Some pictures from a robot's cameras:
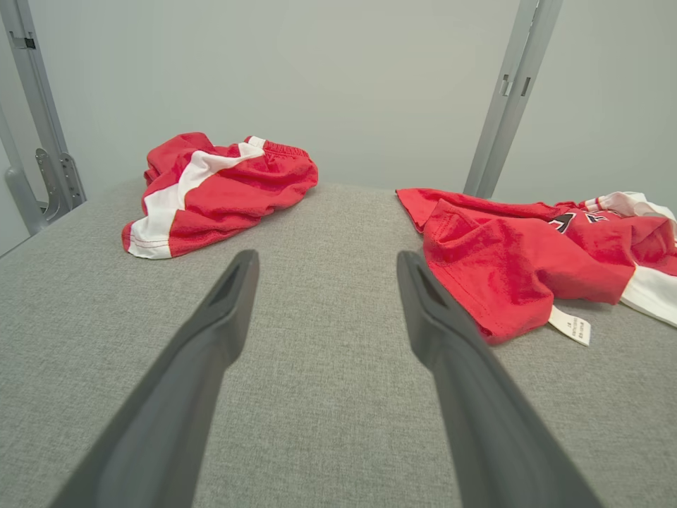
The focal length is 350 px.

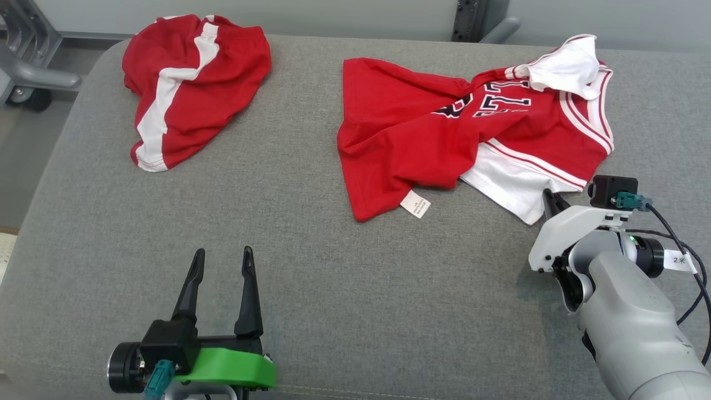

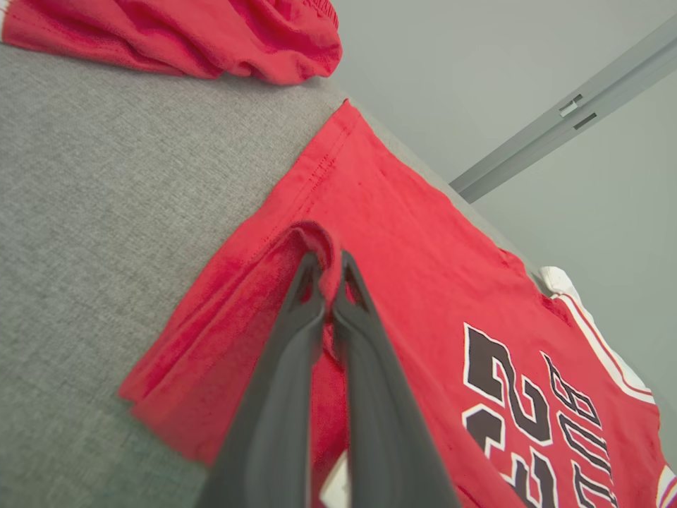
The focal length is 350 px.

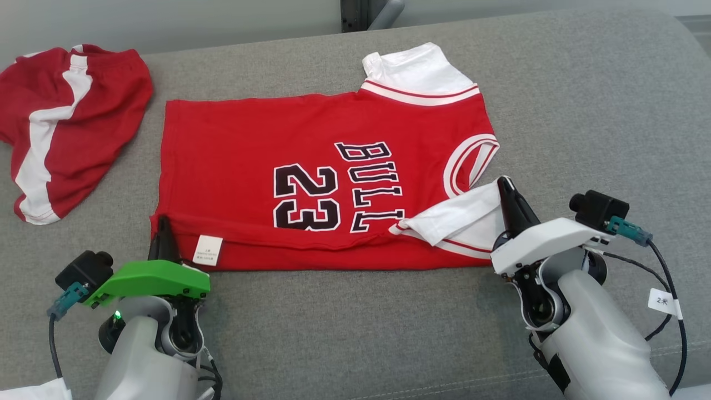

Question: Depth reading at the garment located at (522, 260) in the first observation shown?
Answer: 286 millimeters

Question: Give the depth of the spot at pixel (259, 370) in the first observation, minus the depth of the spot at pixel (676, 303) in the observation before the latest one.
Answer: -486 millimeters

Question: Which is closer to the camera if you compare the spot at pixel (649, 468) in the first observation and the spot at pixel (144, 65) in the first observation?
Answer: The spot at pixel (649, 468) in the first observation

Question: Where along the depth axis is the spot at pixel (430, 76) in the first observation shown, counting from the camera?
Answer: 635 millimeters

